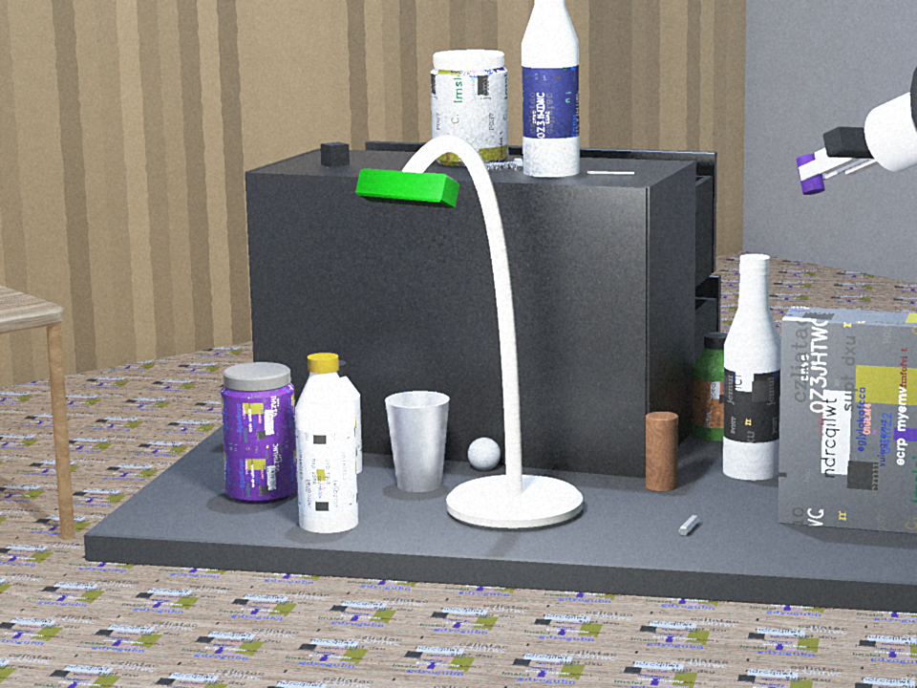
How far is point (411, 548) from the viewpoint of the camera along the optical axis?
1894mm

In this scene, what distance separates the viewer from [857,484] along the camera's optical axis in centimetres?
191.1

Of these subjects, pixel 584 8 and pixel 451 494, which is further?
pixel 584 8

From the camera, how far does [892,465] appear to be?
189.6 centimetres

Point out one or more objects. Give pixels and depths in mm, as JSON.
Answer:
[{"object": "cup", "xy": [417, 439], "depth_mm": 2045}, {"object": "jar", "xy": [471, 102], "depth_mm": 2175}]

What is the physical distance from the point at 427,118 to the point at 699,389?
363.0 cm

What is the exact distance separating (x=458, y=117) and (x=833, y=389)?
54.1cm

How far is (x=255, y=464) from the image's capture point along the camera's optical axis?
2.02 meters

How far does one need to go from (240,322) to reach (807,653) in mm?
2577

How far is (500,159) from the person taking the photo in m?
2.20

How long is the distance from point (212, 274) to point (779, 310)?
5.389 ft

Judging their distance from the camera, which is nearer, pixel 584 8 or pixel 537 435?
pixel 537 435

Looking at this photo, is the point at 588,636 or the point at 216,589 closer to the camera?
the point at 588,636

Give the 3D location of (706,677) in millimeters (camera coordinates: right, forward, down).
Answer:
(395, 3176, 530)

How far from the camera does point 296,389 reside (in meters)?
2.22

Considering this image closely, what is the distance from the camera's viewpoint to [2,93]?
494.0cm

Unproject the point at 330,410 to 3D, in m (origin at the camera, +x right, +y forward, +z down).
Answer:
(-0.123, 1.918, 0.064)

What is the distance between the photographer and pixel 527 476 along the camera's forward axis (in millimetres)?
2050
